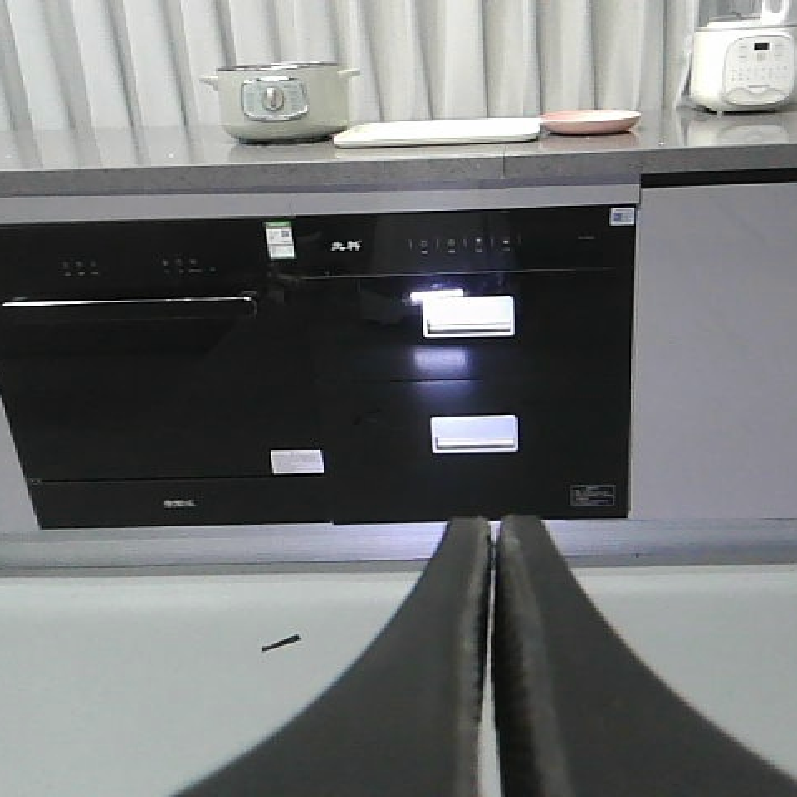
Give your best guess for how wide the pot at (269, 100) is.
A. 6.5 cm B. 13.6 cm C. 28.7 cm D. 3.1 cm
B.
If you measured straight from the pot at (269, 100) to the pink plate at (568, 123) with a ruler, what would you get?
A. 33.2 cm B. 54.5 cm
B.
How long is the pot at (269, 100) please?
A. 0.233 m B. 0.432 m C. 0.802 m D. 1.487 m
A.
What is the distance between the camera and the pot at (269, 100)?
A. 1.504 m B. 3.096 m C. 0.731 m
A.
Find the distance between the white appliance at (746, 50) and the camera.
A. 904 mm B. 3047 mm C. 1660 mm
C.
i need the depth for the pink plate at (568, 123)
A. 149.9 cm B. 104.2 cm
A.
